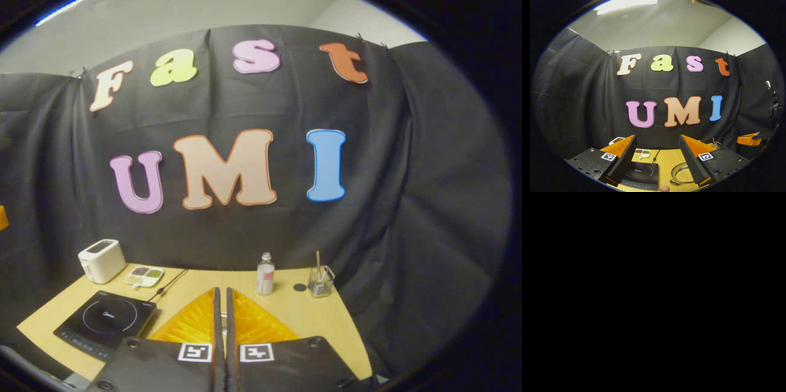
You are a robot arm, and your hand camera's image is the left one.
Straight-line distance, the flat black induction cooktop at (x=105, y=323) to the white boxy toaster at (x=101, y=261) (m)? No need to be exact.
0.35
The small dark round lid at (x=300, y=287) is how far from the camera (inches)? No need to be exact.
28
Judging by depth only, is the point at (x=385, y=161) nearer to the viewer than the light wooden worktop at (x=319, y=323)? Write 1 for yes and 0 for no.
0
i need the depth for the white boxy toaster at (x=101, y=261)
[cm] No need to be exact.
57
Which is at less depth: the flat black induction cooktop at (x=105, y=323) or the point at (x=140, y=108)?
flat black induction cooktop at (x=105, y=323)
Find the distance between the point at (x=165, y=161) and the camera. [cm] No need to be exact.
70
